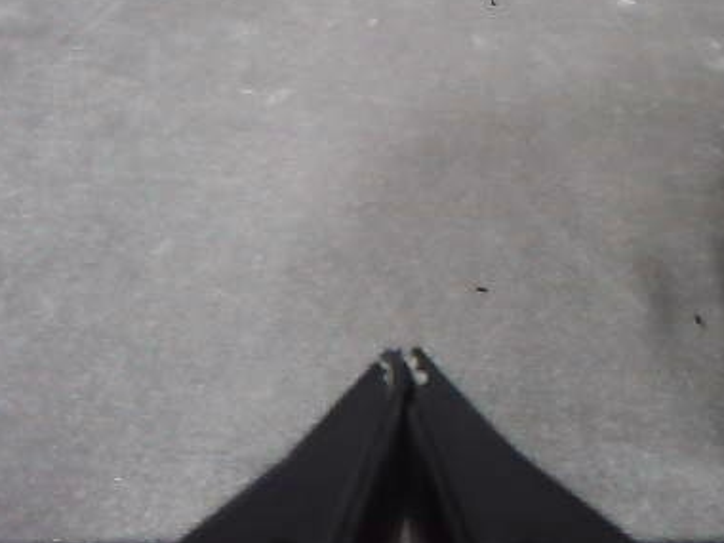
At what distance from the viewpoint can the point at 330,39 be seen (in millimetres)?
439

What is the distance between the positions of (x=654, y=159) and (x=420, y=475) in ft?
0.939

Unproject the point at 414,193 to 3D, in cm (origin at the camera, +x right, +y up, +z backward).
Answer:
(2.1, 3.1, -33.9)

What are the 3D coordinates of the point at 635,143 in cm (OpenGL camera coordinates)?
(11.8, 5.5, -36.7)

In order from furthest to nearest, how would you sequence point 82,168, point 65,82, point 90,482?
point 65,82, point 82,168, point 90,482

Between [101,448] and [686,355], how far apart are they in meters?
0.179

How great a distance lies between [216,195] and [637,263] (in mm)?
160

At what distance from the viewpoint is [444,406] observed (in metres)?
0.111

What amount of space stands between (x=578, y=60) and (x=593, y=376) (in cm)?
21.1

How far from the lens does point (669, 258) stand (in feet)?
1.022

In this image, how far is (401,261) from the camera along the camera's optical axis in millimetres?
309

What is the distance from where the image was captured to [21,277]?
300 mm

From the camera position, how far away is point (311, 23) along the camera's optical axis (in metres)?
0.452

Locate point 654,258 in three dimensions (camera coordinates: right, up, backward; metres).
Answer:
(0.106, 0.005, -0.311)

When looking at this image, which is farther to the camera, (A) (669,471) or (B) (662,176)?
(B) (662,176)

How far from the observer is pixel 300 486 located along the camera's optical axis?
0.092m

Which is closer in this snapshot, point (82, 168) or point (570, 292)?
point (570, 292)

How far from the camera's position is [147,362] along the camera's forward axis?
27.3 centimetres

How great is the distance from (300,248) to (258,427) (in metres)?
0.080

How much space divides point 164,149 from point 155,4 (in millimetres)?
144

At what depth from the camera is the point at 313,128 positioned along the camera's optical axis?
0.373m

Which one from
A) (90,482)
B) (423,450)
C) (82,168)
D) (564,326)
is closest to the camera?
(423,450)

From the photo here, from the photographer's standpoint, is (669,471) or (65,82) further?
(65,82)
